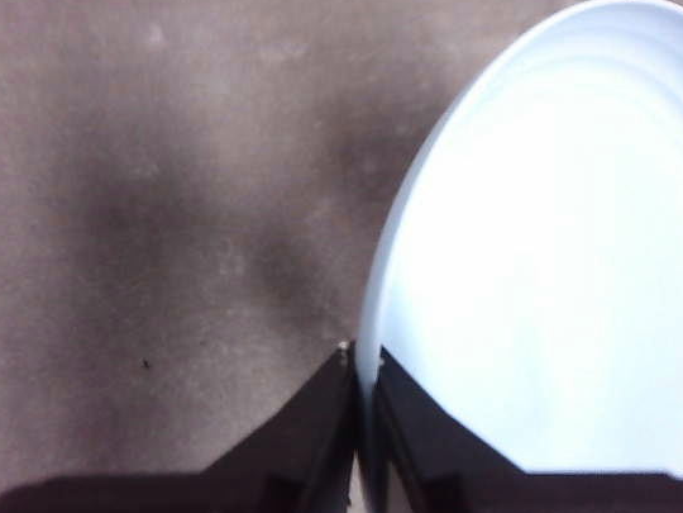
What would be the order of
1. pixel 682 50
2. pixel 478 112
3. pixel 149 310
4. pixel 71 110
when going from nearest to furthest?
1. pixel 478 112
2. pixel 682 50
3. pixel 149 310
4. pixel 71 110

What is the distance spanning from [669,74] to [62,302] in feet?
0.911

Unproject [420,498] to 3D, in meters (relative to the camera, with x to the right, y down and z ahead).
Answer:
(0.010, 0.031, 0.074)

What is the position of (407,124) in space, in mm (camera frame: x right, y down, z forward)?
(43, -85, 369)

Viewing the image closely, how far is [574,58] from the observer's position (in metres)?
0.167

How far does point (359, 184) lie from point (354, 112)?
5.1cm

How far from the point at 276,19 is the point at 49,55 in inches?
5.32

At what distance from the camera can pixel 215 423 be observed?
28.8cm

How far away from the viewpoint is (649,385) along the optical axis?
20.4cm

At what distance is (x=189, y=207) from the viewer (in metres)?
0.319

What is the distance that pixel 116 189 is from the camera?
31.3 cm

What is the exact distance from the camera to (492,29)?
41.4 centimetres

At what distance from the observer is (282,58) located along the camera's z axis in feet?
1.192

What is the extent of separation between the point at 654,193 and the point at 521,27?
270 millimetres

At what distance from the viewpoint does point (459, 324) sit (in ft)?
0.532

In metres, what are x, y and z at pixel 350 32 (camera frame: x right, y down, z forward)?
(0.006, -0.150, 0.382)

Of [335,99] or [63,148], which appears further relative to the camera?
[335,99]

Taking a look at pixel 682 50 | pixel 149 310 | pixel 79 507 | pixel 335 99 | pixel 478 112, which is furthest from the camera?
pixel 335 99

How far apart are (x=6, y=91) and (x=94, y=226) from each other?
91 mm

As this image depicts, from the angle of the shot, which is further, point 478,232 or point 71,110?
point 71,110

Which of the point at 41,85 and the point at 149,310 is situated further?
the point at 41,85

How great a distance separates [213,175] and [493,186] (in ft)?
0.663

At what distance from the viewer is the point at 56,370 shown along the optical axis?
10.98 inches
